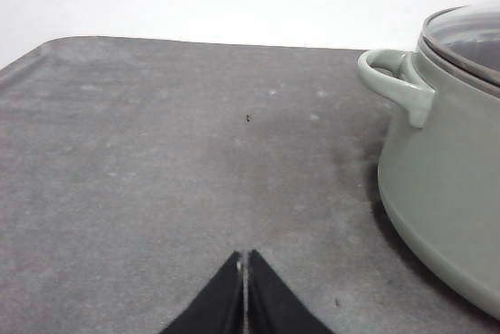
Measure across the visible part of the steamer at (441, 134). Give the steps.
Real size ≈ 19.5 cm
Edges: (441, 11), (441, 280)
Size in the image = 280 - 11 = 269 px
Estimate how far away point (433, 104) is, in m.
0.235
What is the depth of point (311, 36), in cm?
72.0
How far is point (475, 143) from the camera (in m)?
0.211
